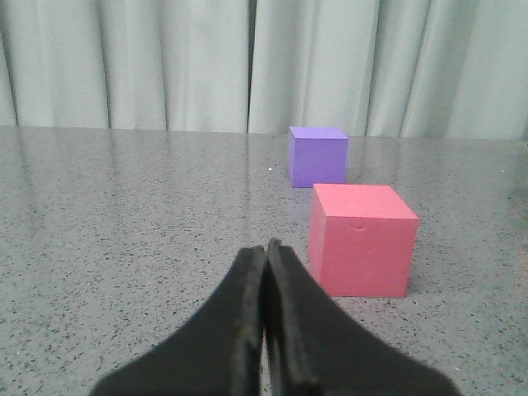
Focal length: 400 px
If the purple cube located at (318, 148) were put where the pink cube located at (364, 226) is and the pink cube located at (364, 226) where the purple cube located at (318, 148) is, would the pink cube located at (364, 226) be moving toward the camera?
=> No.
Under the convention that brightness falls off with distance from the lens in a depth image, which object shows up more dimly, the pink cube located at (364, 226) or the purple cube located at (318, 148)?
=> The purple cube.
